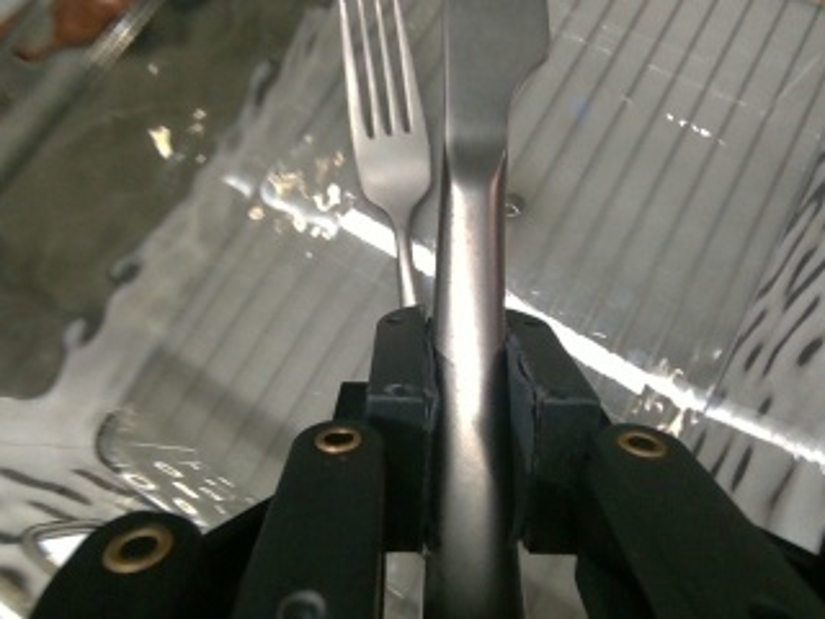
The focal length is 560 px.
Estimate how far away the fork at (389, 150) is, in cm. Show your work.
Actual size ≈ 2.3 cm
Opposite edges: (357, 156), (428, 144)
Size in pixels = √((428 − 357)² + (156 − 144)²) = 72 px
Depth = focal length × actual size ÷ size in pixels = 560 × 2.3 ÷ 72 = 17.9 cm
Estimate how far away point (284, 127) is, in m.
0.186
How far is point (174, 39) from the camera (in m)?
0.202
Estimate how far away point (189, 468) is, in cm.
16.3
